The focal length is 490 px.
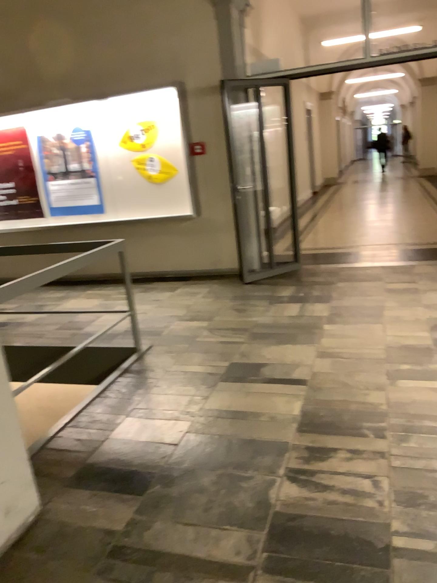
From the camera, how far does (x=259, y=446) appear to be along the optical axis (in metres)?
2.44

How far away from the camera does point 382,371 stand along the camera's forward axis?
3057 mm

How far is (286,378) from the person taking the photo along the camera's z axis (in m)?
3.13

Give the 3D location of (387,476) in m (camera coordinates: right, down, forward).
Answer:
(0.73, 0.81, 2.12)

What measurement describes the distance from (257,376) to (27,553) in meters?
1.70

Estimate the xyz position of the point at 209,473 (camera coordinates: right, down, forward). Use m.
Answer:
(-0.05, 0.86, 2.28)

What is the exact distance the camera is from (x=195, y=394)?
3.05m

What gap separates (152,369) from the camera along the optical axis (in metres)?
3.49

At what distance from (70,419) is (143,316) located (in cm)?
187

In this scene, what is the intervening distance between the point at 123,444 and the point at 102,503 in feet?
1.49

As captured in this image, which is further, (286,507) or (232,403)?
(232,403)

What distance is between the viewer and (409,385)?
2.85 metres

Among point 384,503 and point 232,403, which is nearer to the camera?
point 384,503

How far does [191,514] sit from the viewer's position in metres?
2.03

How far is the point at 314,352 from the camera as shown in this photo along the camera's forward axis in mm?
3457

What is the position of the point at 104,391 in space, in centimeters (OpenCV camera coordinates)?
(-75, 66, 318)

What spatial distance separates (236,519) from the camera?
198cm

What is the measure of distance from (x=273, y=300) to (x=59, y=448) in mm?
2646

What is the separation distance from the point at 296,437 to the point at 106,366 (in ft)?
6.53

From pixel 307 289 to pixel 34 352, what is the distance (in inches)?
105
